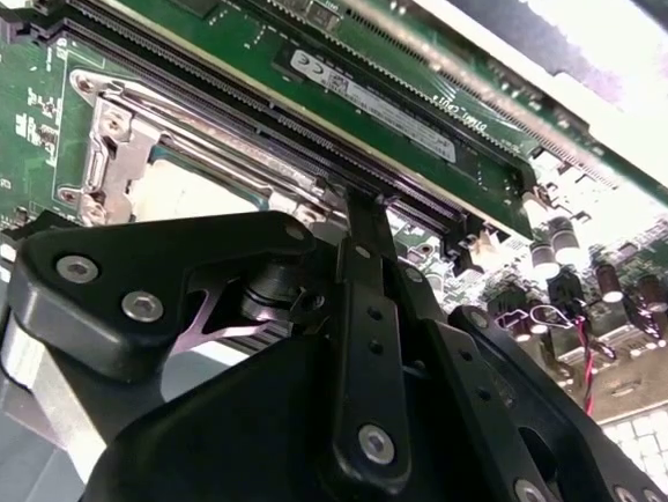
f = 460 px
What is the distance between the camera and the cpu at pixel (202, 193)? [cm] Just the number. 15.5
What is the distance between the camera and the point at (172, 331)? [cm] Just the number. 7.1
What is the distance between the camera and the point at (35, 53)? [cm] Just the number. 13.4
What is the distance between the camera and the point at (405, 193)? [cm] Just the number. 15.1
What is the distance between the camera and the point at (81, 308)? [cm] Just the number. 6.6
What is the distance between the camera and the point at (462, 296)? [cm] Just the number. 18.4
